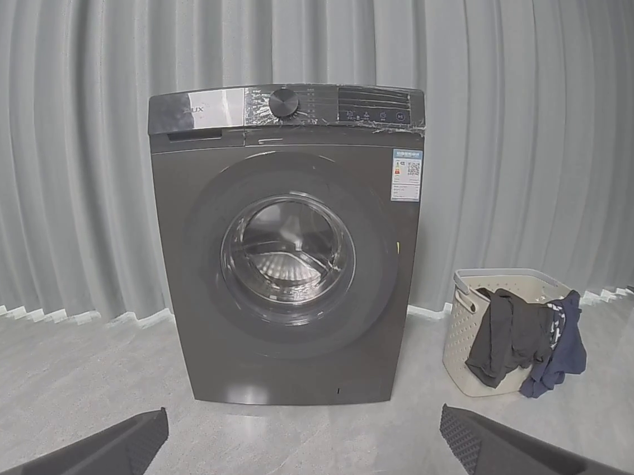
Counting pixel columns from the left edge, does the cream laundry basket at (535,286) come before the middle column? no
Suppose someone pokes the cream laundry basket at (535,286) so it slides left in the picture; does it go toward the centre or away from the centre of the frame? toward the centre
